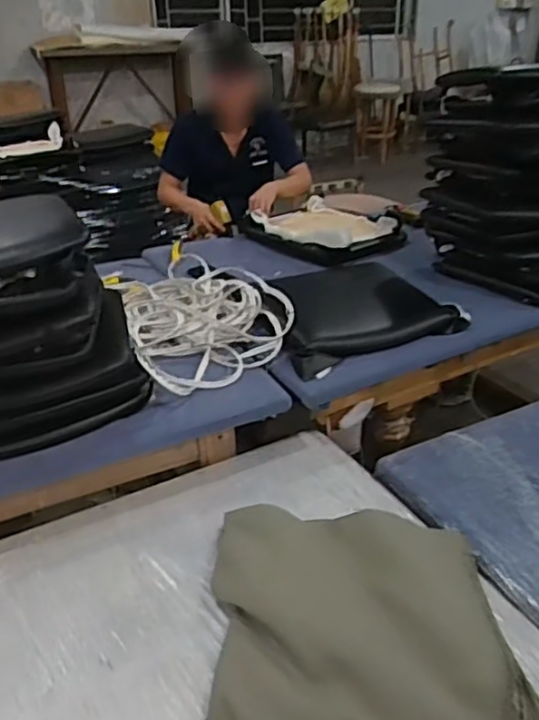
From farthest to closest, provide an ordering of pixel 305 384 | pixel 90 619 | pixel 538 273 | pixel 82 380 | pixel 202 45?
1. pixel 202 45
2. pixel 538 273
3. pixel 305 384
4. pixel 82 380
5. pixel 90 619

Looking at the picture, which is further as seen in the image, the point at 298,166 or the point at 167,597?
the point at 298,166

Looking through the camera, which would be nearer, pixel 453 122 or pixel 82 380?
pixel 82 380

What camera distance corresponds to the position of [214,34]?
2.239m

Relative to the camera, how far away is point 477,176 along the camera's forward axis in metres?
1.798

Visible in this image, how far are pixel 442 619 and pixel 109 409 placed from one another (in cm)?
74.0

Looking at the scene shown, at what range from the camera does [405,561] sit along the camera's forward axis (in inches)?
43.53

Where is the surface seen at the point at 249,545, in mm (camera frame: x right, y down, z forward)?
(-36, 327, 1140)

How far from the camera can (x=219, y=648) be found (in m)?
1.006

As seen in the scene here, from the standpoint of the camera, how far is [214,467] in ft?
4.598

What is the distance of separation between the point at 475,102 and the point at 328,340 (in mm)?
788

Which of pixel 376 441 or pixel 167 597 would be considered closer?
pixel 167 597

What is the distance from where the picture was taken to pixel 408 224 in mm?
2238

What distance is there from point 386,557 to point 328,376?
487mm

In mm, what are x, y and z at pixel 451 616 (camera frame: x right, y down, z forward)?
(287, 403, 999)

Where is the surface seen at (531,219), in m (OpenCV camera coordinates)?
(0.674, -0.361, 1.668)

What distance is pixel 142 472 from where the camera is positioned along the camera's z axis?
1.394 metres

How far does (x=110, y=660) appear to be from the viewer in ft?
3.333

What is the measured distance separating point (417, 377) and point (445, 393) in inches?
40.89

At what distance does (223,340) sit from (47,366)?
1.601 feet

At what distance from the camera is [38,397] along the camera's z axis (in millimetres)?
1247

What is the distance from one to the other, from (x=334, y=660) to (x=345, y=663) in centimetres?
1.7

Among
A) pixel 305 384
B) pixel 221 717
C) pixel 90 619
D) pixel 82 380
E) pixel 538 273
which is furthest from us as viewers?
pixel 538 273
